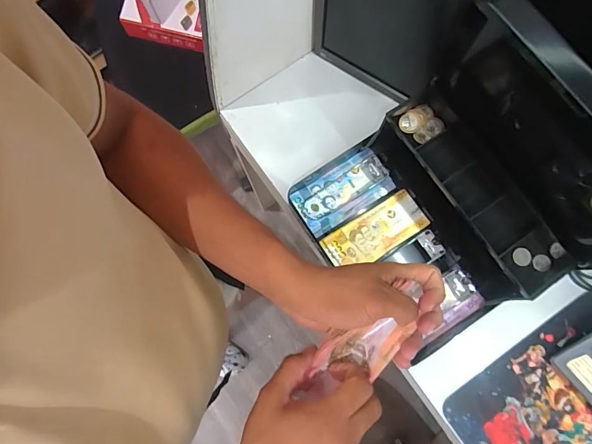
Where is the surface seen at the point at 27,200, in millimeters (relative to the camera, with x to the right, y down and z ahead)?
(-119, -9, 164)

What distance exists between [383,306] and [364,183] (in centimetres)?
31.2

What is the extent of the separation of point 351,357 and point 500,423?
316mm

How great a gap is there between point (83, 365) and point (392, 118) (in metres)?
0.459

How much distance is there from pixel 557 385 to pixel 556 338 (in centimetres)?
6.5

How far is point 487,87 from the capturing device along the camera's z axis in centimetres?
52.7

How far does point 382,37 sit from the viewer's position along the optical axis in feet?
2.297

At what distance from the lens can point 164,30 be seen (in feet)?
3.117

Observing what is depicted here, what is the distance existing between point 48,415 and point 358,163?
51.1 centimetres

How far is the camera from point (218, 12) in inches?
17.81

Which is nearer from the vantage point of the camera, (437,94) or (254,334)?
(437,94)

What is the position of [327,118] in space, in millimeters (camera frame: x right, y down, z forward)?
(54, -177, 636)

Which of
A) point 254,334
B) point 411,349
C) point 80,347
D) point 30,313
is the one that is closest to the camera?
point 30,313

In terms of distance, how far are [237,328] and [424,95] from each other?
41.74 inches

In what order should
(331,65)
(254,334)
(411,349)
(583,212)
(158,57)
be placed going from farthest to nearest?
1. (254,334)
2. (158,57)
3. (331,65)
4. (583,212)
5. (411,349)

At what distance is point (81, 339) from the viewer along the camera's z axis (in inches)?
7.05

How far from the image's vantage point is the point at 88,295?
182 mm

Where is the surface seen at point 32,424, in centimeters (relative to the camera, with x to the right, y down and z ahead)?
(-11.4, 8.7, 16.0)

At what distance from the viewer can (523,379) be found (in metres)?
0.533

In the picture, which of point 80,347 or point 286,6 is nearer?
point 80,347

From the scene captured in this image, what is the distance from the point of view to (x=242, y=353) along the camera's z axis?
50.28 inches

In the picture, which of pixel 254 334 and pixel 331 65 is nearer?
pixel 331 65

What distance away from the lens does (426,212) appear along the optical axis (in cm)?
56.6
